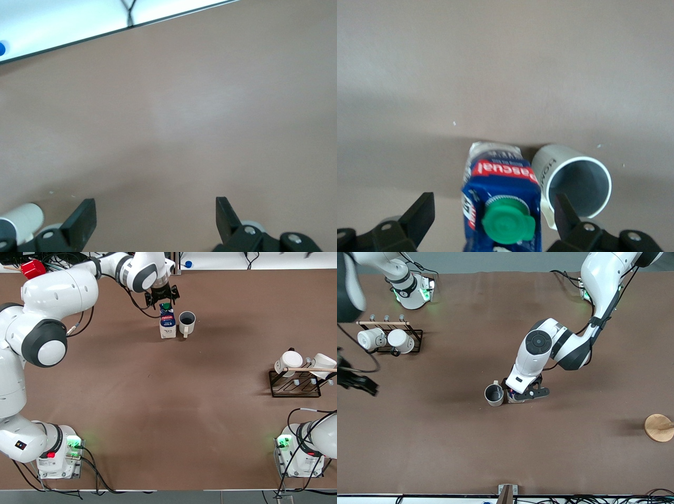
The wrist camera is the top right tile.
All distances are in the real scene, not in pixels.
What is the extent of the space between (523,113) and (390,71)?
20.4 centimetres

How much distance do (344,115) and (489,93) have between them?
21.2cm

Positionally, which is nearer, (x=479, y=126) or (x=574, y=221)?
(x=574, y=221)

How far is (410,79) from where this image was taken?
0.30m

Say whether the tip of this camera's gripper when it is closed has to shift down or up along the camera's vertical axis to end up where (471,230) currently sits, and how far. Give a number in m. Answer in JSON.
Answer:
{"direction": "down", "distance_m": 0.024}

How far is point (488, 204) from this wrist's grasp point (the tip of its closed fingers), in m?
0.005

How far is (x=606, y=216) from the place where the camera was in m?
0.36

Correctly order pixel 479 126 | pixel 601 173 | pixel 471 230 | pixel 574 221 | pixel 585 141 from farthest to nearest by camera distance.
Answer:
pixel 585 141, pixel 479 126, pixel 601 173, pixel 471 230, pixel 574 221

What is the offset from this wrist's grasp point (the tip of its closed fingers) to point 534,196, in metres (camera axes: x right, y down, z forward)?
(0.032, -0.006, 0.001)

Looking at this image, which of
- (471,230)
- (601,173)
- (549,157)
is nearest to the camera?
(471,230)

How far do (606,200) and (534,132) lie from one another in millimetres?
137

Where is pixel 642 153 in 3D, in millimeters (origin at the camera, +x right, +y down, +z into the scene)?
(233, 44, 348)

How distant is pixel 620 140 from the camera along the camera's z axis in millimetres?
341

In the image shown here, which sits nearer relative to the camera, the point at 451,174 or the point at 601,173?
the point at 601,173

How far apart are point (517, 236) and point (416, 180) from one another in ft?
0.72

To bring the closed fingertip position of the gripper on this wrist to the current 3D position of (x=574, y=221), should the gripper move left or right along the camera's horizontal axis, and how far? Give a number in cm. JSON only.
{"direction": "right", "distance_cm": 4.9}

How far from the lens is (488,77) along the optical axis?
1.006 feet

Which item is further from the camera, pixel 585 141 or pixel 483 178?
pixel 585 141

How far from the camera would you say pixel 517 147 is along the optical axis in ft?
1.06

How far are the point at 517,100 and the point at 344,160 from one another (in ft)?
0.90

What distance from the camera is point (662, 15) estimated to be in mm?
323

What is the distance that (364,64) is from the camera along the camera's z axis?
0.29m

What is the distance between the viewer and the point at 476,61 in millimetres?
302

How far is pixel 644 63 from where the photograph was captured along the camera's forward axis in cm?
32.9

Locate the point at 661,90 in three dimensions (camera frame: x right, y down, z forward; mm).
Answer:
(258, -63, 338)

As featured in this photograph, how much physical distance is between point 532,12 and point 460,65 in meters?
0.13

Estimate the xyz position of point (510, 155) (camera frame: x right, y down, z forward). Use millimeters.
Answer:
(4, 31, 231)
